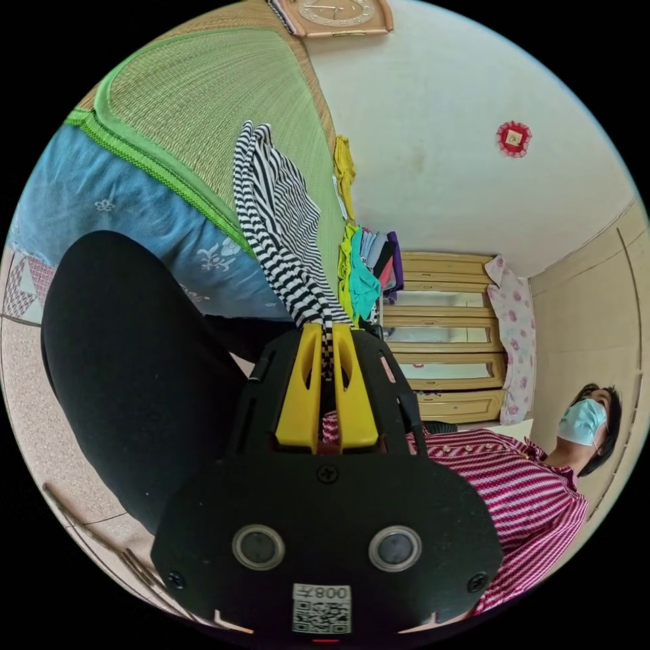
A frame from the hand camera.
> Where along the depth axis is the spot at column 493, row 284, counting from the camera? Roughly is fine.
approximately 2.0 m
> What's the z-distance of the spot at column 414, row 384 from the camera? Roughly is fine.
approximately 2.1 m
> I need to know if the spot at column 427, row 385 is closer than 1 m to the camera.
nope
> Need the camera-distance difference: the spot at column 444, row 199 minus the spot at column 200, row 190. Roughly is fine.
approximately 1.3 m
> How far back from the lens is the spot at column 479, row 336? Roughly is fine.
approximately 2.0 m
